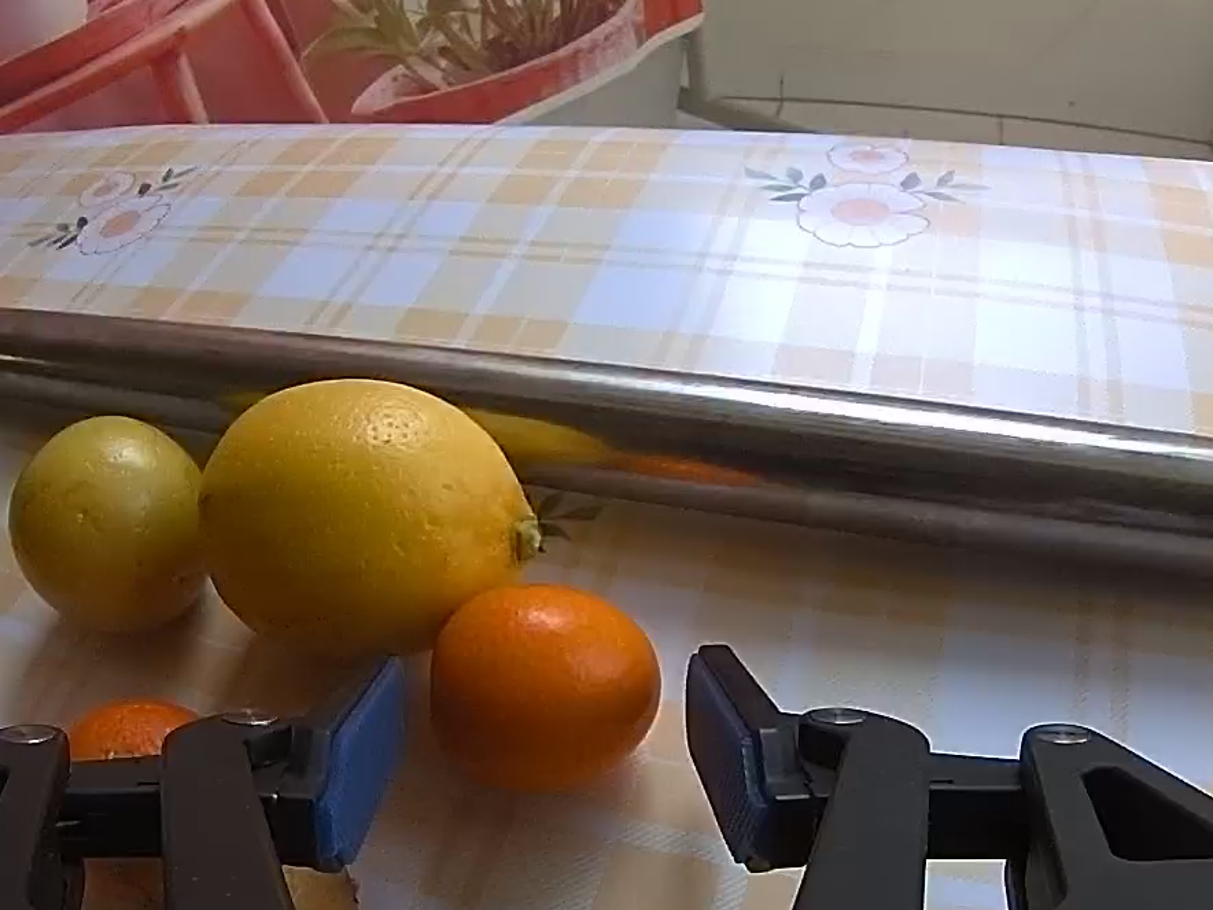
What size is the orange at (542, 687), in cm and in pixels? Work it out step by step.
Physical size ≈ 3.8 cm
Endpoints: (431, 687), (659, 687)
Size in pixels = 659 - 431 = 228 px
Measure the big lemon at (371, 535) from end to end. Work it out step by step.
Physical size ≈ 5.2 cm
Endpoints: (260, 402), (442, 620)
Size in pixels = √((442 - 260)² + (620 - 402)²) = 284 px
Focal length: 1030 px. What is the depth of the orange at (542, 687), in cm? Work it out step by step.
Depth = focal length · physical size / size in pixels = 1030 · 3.8 / 228 = 17.2 cm
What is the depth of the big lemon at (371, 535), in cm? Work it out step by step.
Depth = focal length · physical size / size in pixels = 1030 · 5.2 / 284 = 18.9 cm
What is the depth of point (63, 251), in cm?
35.5
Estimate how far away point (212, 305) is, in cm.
30.7
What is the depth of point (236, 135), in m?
0.409
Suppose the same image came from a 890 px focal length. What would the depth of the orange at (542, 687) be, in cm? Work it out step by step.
Depth = focal length · physical size / size in pixels = 890 · 3.8 / 228 = 14.8 cm
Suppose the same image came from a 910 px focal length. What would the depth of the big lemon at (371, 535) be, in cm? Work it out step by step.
Depth = focal length · physical size / size in pixels = 910 · 5.2 / 284 = 16.7 cm
